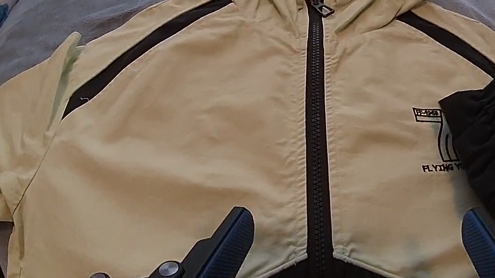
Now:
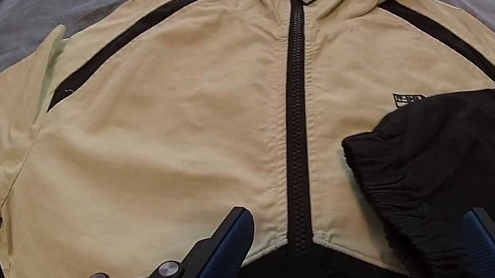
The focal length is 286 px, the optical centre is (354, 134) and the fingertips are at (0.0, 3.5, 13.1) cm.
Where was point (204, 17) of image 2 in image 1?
[221, 29]
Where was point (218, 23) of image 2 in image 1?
[236, 35]
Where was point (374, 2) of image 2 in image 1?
[392, 14]
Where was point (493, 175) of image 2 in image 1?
out of view
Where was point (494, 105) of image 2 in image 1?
out of view
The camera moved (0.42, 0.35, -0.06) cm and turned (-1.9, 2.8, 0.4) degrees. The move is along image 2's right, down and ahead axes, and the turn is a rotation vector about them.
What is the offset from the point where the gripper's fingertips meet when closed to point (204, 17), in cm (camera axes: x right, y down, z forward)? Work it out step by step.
In image 1: (221, 29)
Lens distortion: too large to triangulate
Depth ~ 22.0 cm
Right of the camera ~ -13.7 cm
Down from the camera ~ -10.7 cm
Offset = (right, down, depth) - fingertips = (-13.7, -10.7, 22.0) - (0.0, 3.5, 13.1) = (-13.7, -14.2, 8.9) cm
Would closing now pinch that exact spot? no
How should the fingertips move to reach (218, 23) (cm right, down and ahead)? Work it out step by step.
In image 1: (236, 35)
Lens distortion: too large to triangulate
Depth ~ 22.2 cm
Right of the camera ~ -12.1 cm
Down from the camera ~ -9.9 cm
Offset = (right, down, depth) - fingertips = (-12.1, -9.9, 22.2) - (0.0, 3.5, 13.1) = (-12.1, -13.4, 9.1) cm
Would closing now pinch that exact spot? no
